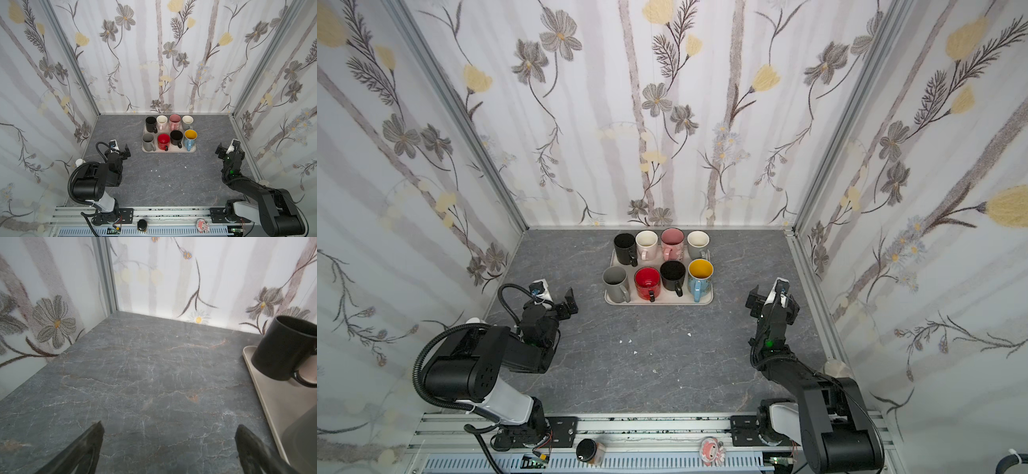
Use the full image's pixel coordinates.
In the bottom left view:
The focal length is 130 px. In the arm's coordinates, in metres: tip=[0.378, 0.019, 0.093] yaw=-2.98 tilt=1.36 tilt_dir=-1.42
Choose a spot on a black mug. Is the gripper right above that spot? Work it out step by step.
Black mug: pixel (289, 347)
Spot straight below the gripper: (162, 468)
Offset right in the image ≈ 0.212 m
Offset up in the image ≈ 0.142 m
Image right, in the arm's axes = (cos(yaw), sin(yaw)) = (cos(-2.98), sin(-2.98)) = (-0.987, -0.161)
Image up, in the arm's axes = (-sin(yaw), cos(yaw)) = (0.161, -0.987)
Move = offset right · image right + offset up · image up = 0.212 · (-0.987, -0.161) + 0.142 · (0.161, -0.987) = (-0.186, -0.174) m
New position = tip + move = (0.378, 0.019) + (-0.186, -0.174) = (0.192, -0.155) m
Distance to move = √((-0.186)² + (-0.174)²) = 0.255 m
Lined up (within 0.02 m)? 0.255 ≥ 0.02, so no
